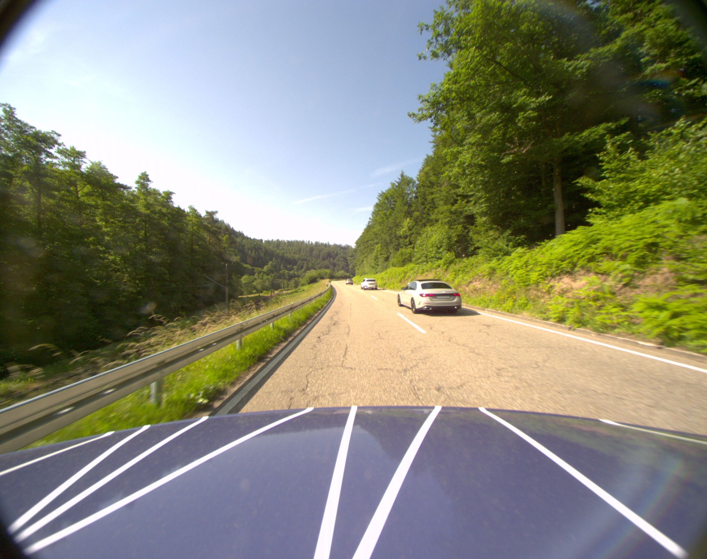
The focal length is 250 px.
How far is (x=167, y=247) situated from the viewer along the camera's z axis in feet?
131

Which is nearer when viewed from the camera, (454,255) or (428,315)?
(428,315)

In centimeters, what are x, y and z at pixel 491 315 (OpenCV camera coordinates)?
(582, 140, 1055)

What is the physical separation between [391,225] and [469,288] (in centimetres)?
4895

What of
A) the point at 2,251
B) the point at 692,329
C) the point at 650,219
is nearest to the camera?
the point at 692,329

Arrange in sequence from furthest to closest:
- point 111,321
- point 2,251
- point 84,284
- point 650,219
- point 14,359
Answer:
point 111,321
point 84,284
point 14,359
point 2,251
point 650,219

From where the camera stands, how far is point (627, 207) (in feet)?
31.1

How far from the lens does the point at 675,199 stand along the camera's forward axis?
22.9 ft

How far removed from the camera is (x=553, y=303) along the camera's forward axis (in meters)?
8.17

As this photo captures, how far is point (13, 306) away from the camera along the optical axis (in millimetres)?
19996

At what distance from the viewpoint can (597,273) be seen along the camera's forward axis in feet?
25.3

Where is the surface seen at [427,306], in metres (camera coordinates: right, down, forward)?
(2.55, 0.86, 8.70)

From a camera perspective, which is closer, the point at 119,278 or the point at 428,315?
the point at 428,315

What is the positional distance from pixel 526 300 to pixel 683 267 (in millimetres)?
4321

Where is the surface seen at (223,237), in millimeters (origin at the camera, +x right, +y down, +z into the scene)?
(-42103, -14404, 79703)

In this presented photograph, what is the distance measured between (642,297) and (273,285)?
7909 centimetres

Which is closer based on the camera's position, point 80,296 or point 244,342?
point 244,342

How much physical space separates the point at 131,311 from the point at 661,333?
48.9m

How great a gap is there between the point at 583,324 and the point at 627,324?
0.93 meters

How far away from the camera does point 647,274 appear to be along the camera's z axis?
6355 mm

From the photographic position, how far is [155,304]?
3947 cm

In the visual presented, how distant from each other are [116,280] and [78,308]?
335 inches

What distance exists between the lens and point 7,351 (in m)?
21.2
